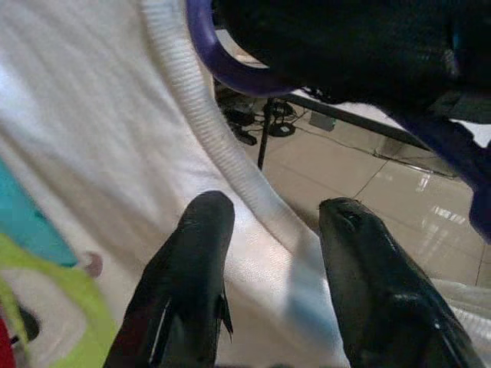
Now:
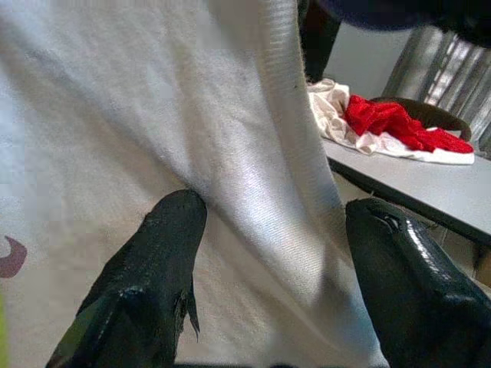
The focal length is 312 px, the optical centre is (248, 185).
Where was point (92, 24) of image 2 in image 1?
out of view
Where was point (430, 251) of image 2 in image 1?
on the gripper
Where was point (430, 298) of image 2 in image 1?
on the gripper
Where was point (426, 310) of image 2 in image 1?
on the gripper
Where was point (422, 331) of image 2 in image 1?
on the gripper
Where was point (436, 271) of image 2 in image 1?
on the gripper
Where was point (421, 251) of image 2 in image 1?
on the gripper
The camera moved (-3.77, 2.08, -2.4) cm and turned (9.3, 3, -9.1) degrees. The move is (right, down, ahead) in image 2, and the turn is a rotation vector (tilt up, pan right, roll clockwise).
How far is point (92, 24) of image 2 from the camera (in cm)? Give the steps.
In image 1: out of view, so can't triangulate
Estimated depth ≈ 8.7 cm
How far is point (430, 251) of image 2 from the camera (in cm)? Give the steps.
In image 1: it moves with the camera, so can't triangulate
Estimated depth ≈ 6.4 cm
